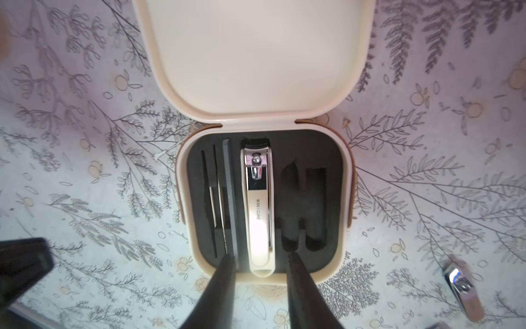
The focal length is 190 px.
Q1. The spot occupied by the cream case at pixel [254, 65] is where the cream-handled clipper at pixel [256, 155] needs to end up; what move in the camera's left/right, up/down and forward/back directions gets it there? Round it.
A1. 0 cm to the left, then 4 cm up, then 2 cm back

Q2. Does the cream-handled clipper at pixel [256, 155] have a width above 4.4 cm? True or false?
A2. false

